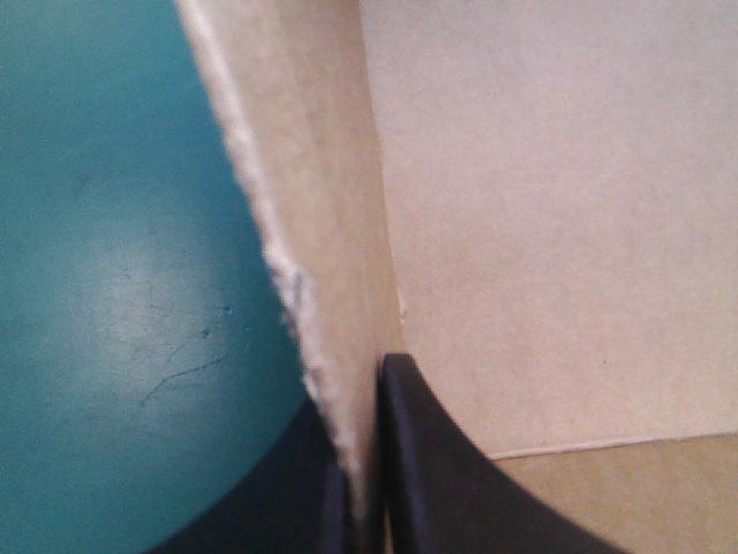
Quick one: depth of the point at (144, 96)? Answer in a sentence. Its depth is about 8.9 inches.
If I'm looking through this camera, how far away is the point at (72, 238)? Tell me briefly. 9.2 inches or so.
Give me the depth of the point at (361, 413). Tell me briefly. About 3.9 inches.
What depth would a depth sensor at the camera report for the point at (190, 267)? Tell me briefly. Estimated at 9.2 inches.
Say the depth of the point at (140, 364). Answer in a sentence. The depth is 9.5 inches.
Depth estimate for the point at (147, 458), please. Tell me briefly. Maybe 9.7 inches.
What distance is the point at (49, 70) from the camera at? Tell me briefly. Estimated at 8.9 inches.
